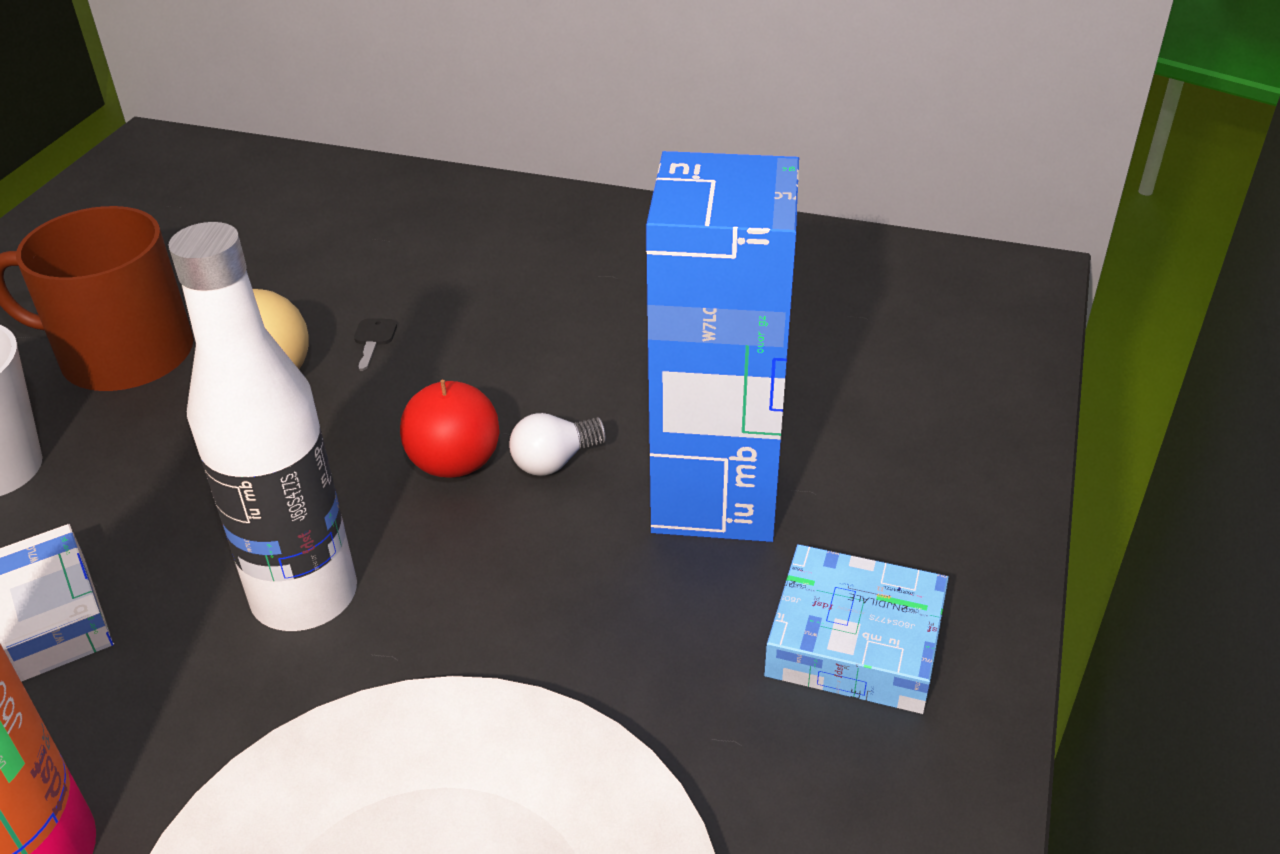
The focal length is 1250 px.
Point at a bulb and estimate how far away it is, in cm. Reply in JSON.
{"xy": [551, 441], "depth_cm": 75.2}
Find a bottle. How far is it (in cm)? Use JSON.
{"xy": [260, 442], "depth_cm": 59.8}
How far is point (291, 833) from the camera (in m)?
0.583
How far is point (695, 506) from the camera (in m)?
0.718
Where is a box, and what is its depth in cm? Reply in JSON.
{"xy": [857, 628], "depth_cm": 64.4}
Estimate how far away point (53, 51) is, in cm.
285.1
